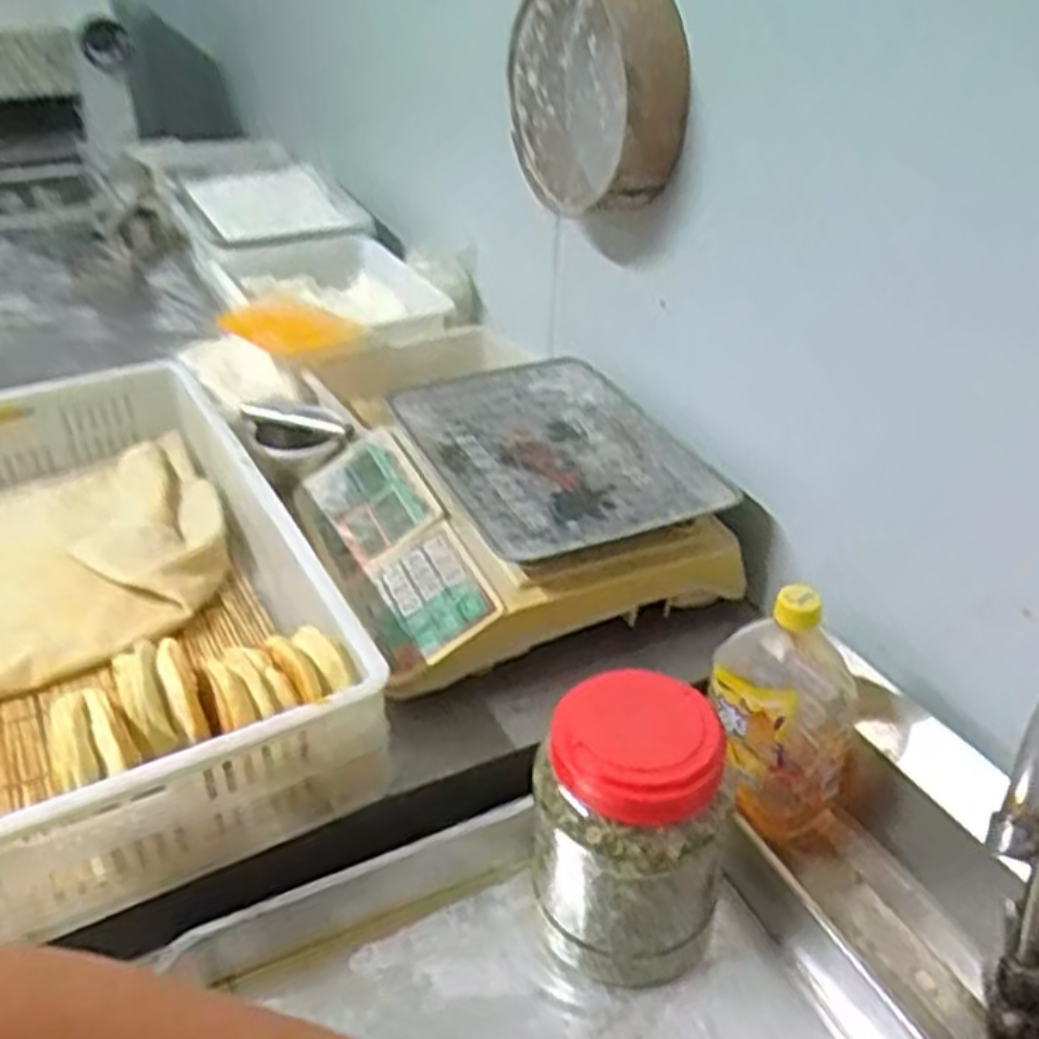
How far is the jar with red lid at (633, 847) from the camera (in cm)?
63.7
